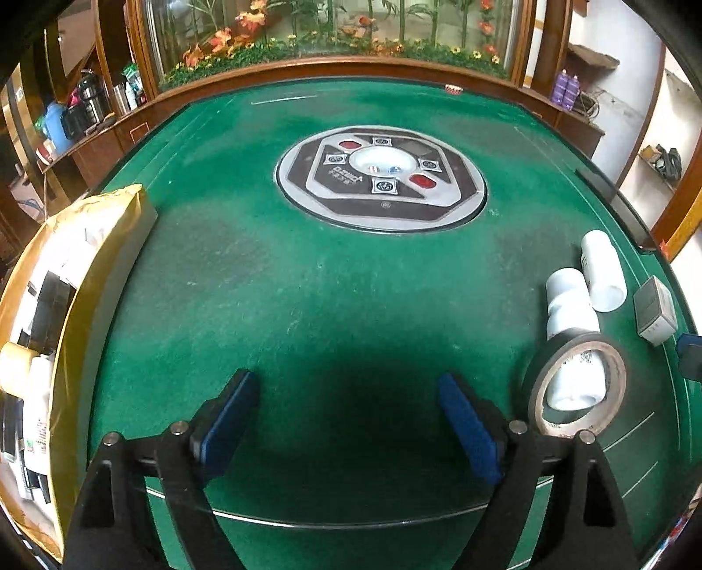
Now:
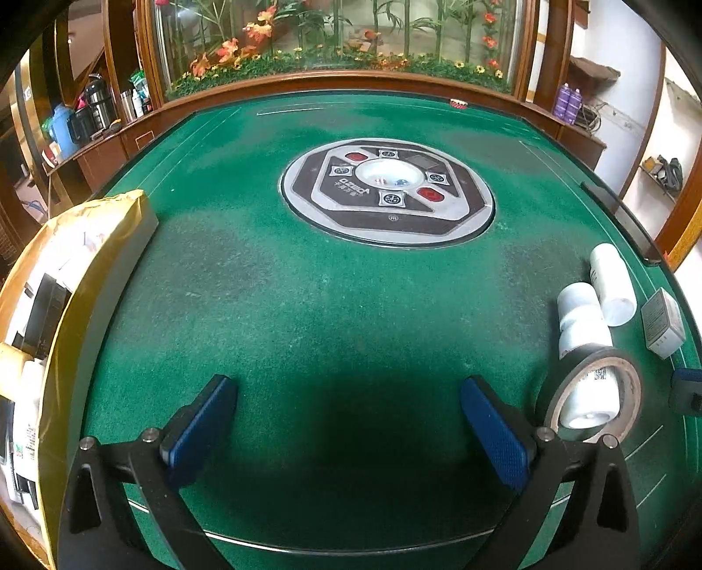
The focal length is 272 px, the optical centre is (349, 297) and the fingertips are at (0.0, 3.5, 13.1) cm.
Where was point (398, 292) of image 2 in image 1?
[390, 277]
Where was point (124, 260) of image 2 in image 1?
[126, 253]
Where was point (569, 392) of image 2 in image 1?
[553, 374]
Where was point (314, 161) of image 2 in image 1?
[308, 149]
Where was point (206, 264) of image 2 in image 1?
[206, 253]
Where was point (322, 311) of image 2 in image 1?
[318, 296]
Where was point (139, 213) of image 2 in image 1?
[138, 207]
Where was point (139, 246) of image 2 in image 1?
[140, 239]
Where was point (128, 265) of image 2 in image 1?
[130, 258]
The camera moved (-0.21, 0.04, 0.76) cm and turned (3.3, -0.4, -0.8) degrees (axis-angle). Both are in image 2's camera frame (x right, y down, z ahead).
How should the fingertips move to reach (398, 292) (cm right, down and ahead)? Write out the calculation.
Same point in image 1: (390, 277)
Lens distortion: small
With the camera's turn undone = (390, 277) rotated by (-3.3, 0.4, 0.8) degrees = (392, 293)
Disparity in x = 392 - 398 = -6 px, too small to triangulate
Estimated depth ≈ 14.7 cm
Right of the camera = (x - centre x) * depth / focal length = (398 - 349) * 14.7 / 272 = 2.6 cm
Down from the camera = (y - centre y) * depth / focal length = (292 - 297) * 14.7 / 272 = -0.3 cm
From the fingertips = (right, down, depth) - fingertips = (2.6, -0.3, 14.7) - (0.0, 3.5, 13.1) = (2.6, -3.8, 1.6) cm
Between the fingers? no
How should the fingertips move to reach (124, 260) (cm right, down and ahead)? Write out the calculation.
Same point in image 1: (126, 253)
Lens distortion: too large to triangulate
Estimated depth ≈ 14.1 cm
Right of the camera ≈ -15.8 cm
Down from the camera ≈ -2.6 cm
From the fingertips = (right, down, depth) - fingertips = (-15.8, -2.6, 14.1) - (0.0, 3.5, 13.1) = (-15.8, -6.1, 1.0) cm
Between the fingers? no
